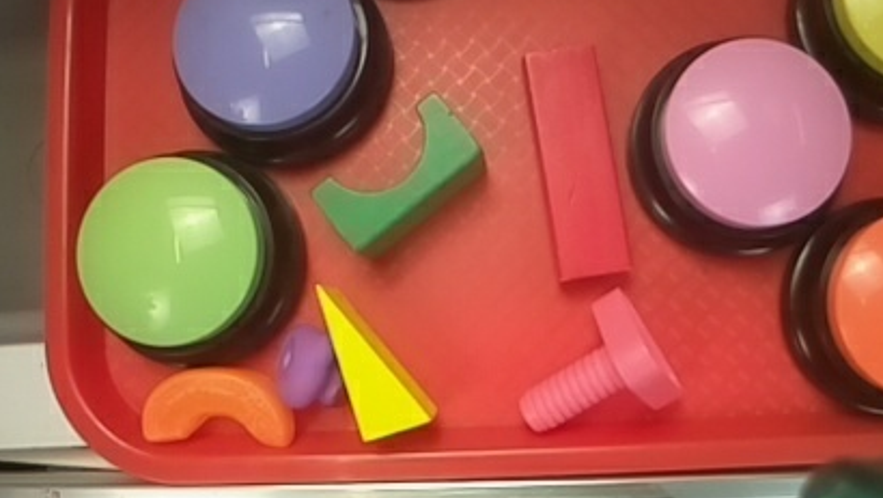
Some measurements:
the pink button @ [754, 117] width (real):
70 mm
the pink bolt @ [625, 363] camera range:
247 mm
